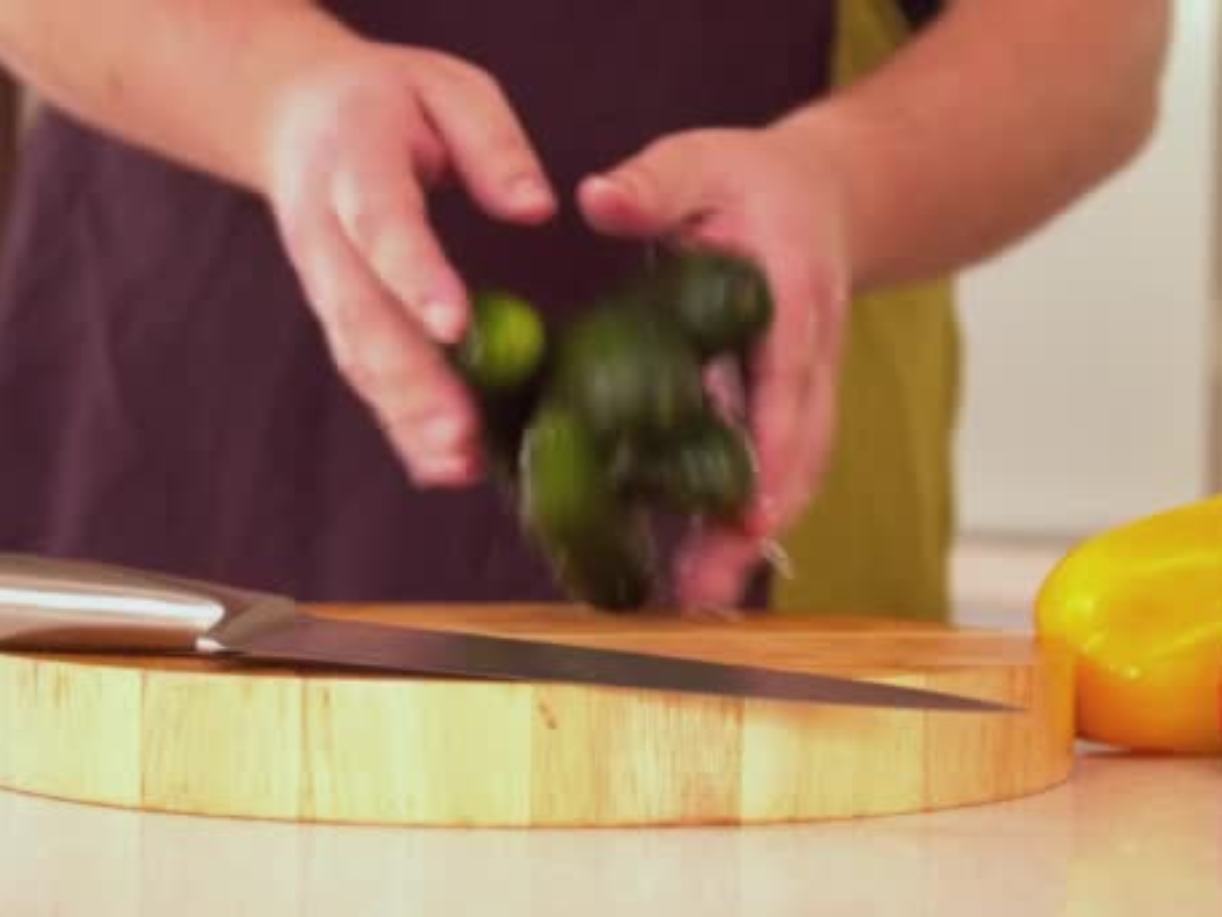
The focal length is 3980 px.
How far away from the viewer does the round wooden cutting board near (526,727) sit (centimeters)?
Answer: ~100.0 cm
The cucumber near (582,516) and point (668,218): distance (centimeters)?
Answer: ~9.7 cm
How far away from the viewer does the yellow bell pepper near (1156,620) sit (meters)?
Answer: ~1.152 m
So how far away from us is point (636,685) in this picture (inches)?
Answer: ~39.2 in
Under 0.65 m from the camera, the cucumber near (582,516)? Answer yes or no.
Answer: no
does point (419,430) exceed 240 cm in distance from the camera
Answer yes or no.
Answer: no
